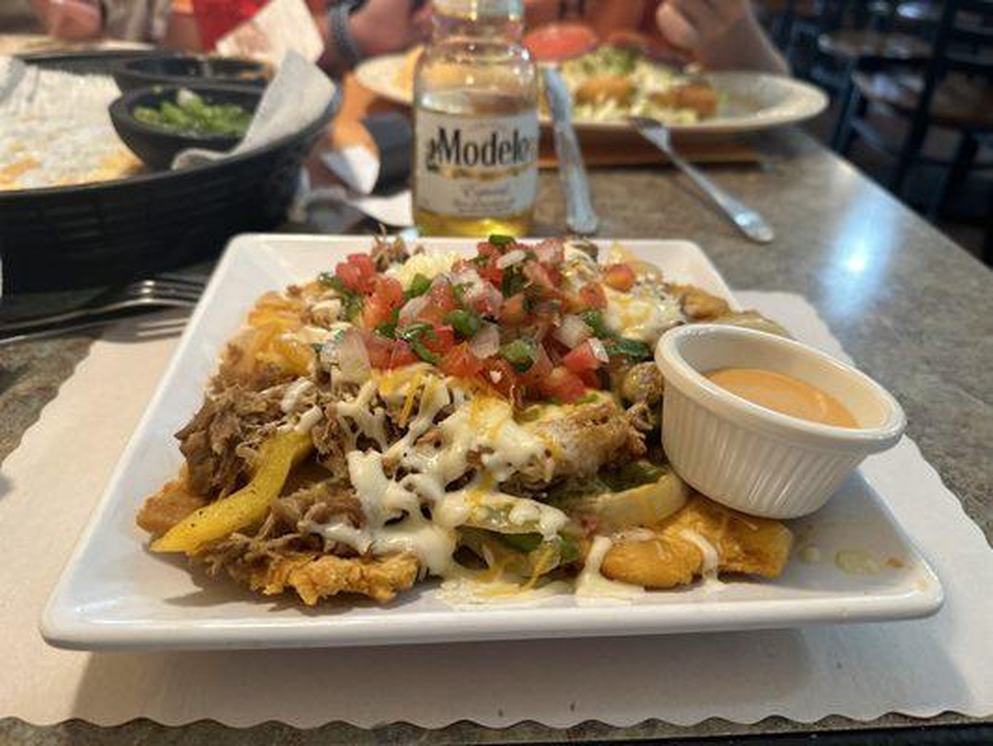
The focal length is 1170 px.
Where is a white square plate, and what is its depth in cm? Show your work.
Location: (235, 616)
Edges: (101, 504), (936, 579)
Apparent size = √((936 − 101)² + (579 − 504)²) = 838 px
Real size ≈ 22.0 cm
Depth = focal length × real size ÷ apparent size = 1170 × 22.0 ÷ 838 = 30.7 cm
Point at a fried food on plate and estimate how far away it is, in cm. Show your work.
Location: (699, 547)
Edges: (604, 560), (790, 536)
Apparent size = √((790 − 604)² + (560 − 536)²) = 188 px
Real size ≈ 5.2 cm
Depth = focal length × real size ÷ apparent size = 1170 × 5.2 ÷ 188 = 32.4 cm
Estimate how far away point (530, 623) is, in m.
0.295
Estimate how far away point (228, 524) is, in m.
0.318
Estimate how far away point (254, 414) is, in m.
0.347
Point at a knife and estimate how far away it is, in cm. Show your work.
Location: (569, 155)
Edges: (550, 66), (585, 234)
Apparent size = √((585 − 550)² + (234 − 66)²) = 172 px
Real size ≈ 9.0 cm
Depth = focal length × real size ÷ apparent size = 1170 × 9.0 ÷ 172 = 61.2 cm
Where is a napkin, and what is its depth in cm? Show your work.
Location: (278, 109)
Edges: (174, 166), (325, 75)
Apparent size = √((325 − 174)² + (166 − 75)²) = 176 px
Real size ≈ 7.9 cm
Depth = focal length × real size ÷ apparent size = 1170 × 7.9 ÷ 176 = 52.5 cm
